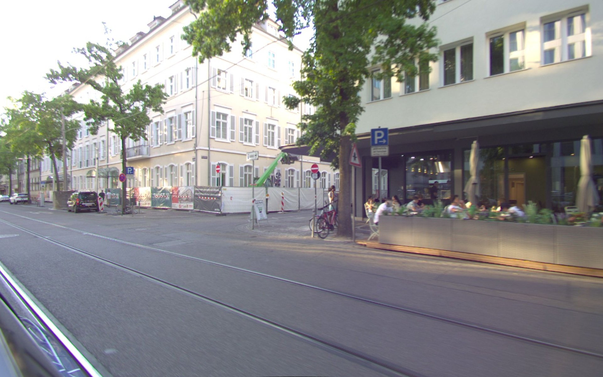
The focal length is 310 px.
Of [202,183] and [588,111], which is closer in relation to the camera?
[588,111]

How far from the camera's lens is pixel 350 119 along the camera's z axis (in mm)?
9620

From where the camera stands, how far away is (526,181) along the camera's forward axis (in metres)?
17.6

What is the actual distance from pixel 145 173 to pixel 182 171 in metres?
7.40

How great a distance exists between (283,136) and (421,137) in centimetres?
2052

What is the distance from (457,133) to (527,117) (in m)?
2.58

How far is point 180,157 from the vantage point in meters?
26.2

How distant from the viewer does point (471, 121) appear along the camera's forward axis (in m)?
9.79

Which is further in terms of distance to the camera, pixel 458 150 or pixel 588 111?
pixel 458 150

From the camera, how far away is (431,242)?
25.3ft

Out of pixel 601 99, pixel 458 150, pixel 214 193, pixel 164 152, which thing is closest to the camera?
pixel 601 99

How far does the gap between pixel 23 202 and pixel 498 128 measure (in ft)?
201

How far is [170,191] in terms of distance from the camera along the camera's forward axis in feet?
85.3

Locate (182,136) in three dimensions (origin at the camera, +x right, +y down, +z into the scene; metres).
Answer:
(-9.43, -4.07, 25.95)

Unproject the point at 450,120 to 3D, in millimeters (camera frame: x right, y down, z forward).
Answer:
(6042, -2562, 12307)

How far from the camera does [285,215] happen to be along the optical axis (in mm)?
22065

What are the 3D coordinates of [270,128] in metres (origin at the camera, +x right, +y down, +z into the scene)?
(-2.55, -5.59, 30.30)

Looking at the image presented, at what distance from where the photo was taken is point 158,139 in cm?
2913

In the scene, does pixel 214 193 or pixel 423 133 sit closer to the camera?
pixel 423 133

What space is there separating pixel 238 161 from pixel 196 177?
4.11 metres

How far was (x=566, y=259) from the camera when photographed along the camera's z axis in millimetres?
6034

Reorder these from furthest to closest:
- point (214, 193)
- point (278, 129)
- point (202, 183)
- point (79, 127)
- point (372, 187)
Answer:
point (79, 127), point (278, 129), point (202, 183), point (214, 193), point (372, 187)

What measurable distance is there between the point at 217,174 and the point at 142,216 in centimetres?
583
